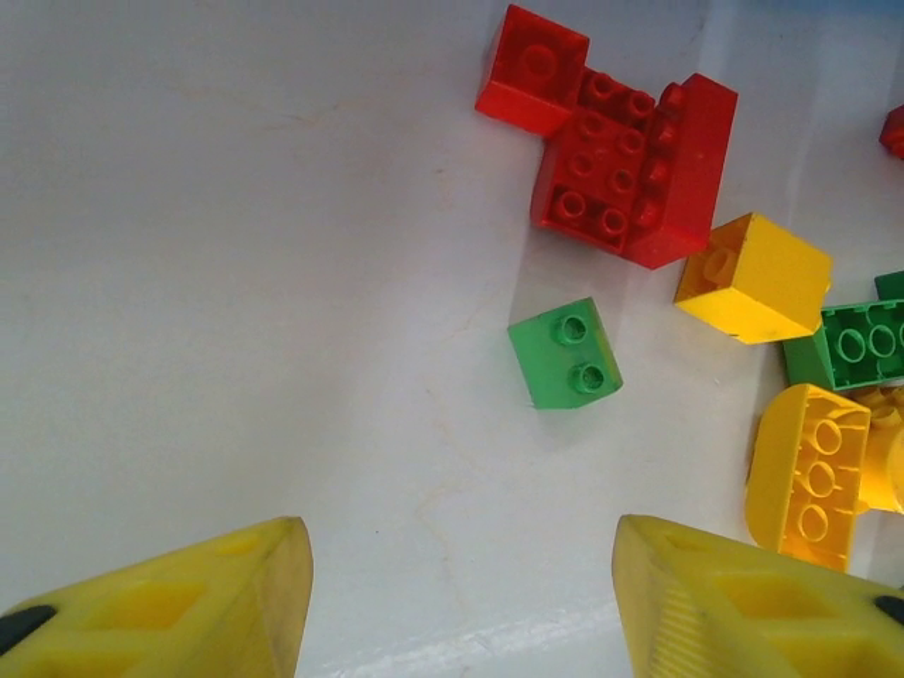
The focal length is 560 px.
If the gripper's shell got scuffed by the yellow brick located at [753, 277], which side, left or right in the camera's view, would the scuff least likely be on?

left

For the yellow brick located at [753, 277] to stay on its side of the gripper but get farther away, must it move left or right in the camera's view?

right

